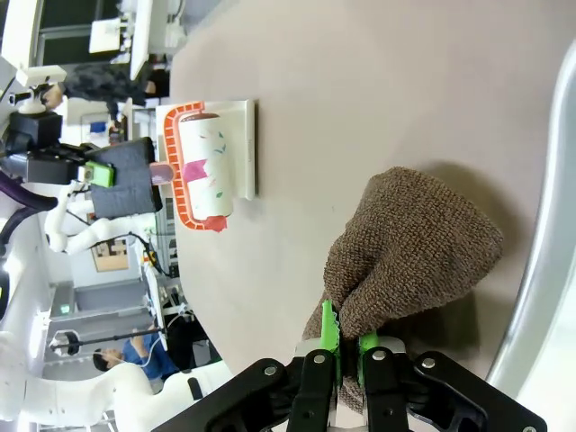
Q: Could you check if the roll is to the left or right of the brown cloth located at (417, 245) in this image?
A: Left
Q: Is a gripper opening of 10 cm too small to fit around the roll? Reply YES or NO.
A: NO
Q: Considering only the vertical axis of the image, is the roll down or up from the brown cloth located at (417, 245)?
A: Up
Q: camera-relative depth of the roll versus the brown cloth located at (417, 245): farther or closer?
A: Farther
